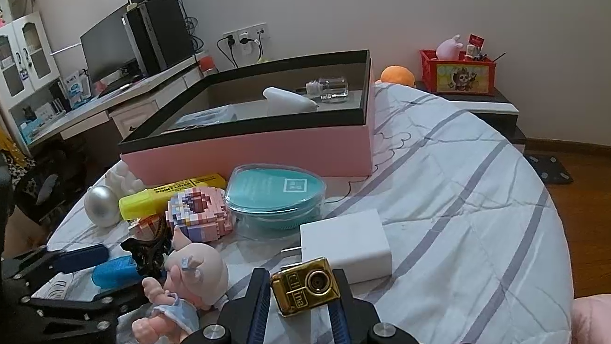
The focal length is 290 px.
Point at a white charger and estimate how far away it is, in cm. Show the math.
Location: (352, 243)
Opposite edges: (302, 259), (387, 241)
Apparent size = sqrt((387 - 302)^2 + (259 - 241)^2) = 87 px
True size: about 4.7 cm
Depth = focal length * true size / apparent size = 290 * 4.7 / 87 = 15.7 cm
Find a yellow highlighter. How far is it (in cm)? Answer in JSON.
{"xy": [148, 202], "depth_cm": 21.8}
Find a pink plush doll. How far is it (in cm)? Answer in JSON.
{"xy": [194, 286], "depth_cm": 14.1}
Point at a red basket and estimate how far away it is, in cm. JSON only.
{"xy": [464, 76], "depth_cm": 97.8}
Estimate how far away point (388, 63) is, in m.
1.22
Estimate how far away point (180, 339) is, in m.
0.13
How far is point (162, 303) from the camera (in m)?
0.14
